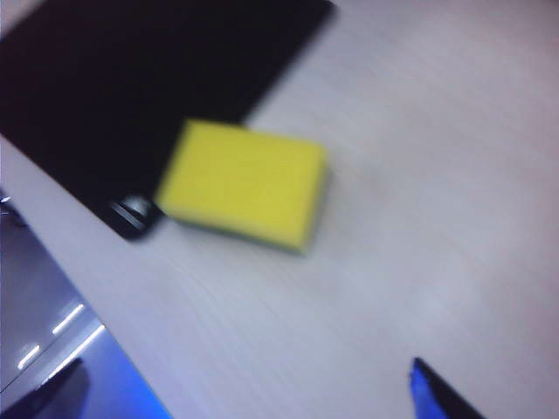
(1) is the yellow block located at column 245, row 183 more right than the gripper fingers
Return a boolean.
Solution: False
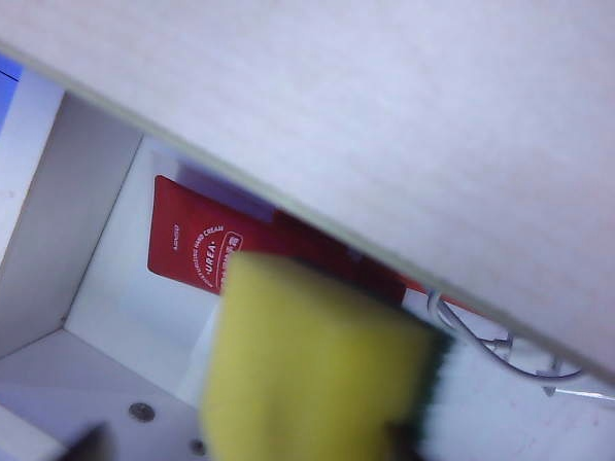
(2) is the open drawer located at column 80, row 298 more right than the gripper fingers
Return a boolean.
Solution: False
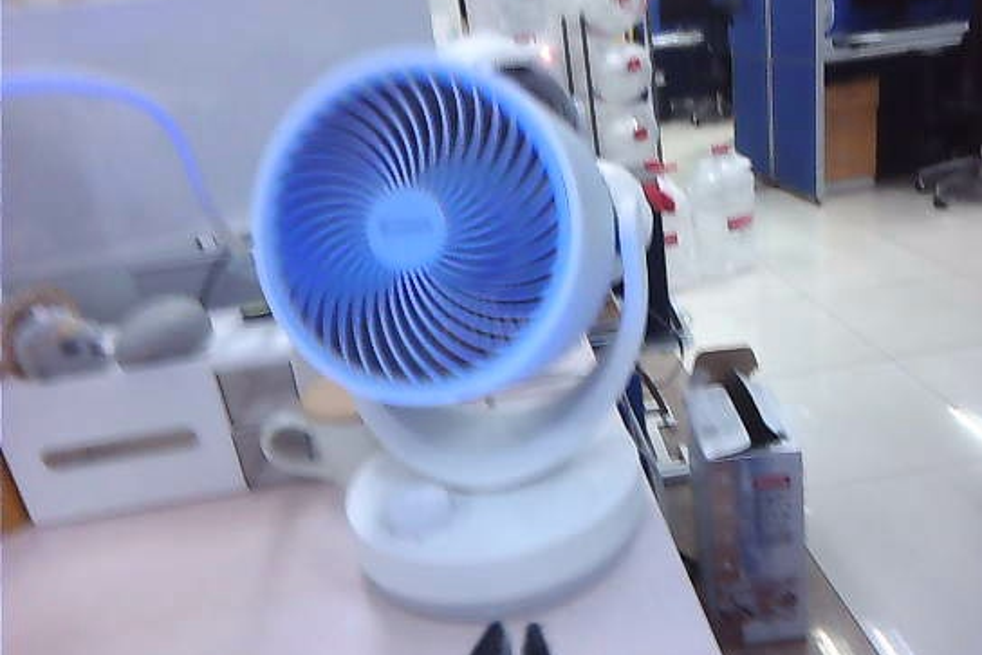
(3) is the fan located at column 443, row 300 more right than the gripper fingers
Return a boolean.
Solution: False
